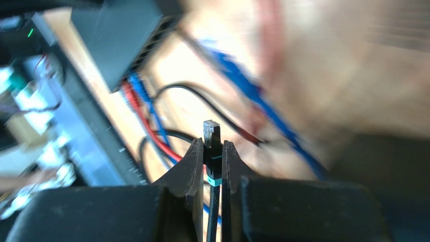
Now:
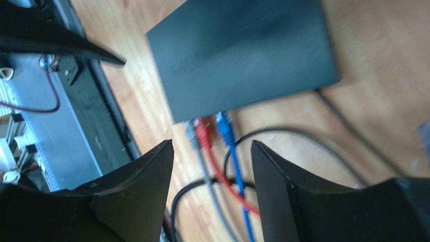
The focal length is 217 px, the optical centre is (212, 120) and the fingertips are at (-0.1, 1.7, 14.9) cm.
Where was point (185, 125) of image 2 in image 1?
[119, 92]
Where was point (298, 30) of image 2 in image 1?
out of view
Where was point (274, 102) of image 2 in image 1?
[163, 55]
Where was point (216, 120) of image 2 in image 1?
[130, 81]
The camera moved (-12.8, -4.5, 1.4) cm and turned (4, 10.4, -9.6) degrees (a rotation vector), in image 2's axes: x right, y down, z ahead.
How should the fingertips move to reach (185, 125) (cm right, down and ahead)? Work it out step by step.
In image 1: (119, 92)
Lens distortion: small
Corrected for the turn = (119, 92) rotated by (-4, -10.4, 9.6) degrees = (75, 85)
Shift in x = 75 - 185 = -110 px
Pixels from centre = 75 - 212 = -137 px
Depth = (focal length * move right - pixels from centre * move ahead) / shift = (217 * (-12.8) - (-137) * 1.4) / (-110) = (-2777.6 - (-191.8)) / (-110) = -2585.8 / (-110) = 23.5 cm
Right of the camera = (x - centre x) * depth / focal length = (185 - 212) * 23.5 / 217 = -2.9 cm
Down from the camera = (y - centre y) * depth / focal length = (125 - 120) * 23.5 / 217 = 0.5 cm
Offset = (right, down, depth) - fingertips = (-2.9, 0.5, 23.5) - (-0.1, 1.7, 14.9) = (-2.8, -1.2, 8.6) cm
Between the fingers? no
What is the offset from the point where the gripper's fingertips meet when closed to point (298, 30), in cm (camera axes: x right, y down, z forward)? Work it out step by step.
In image 1: out of view, so can't triangulate
Estimated depth ~ 13.7 cm
Right of the camera = (x - centre x) * depth / focal length = (298 - 212) * 13.7 / 217 = 5.4 cm
Down from the camera = (y - centre y) * depth / focal length = (30 - 120) * 13.7 / 217 = -5.7 cm
Offset = (right, down, depth) - fingertips = (5.4, -5.7, 13.7) - (-0.1, 1.7, 14.9) = (5.5, -7.4, -1.2) cm
Between the fingers? no
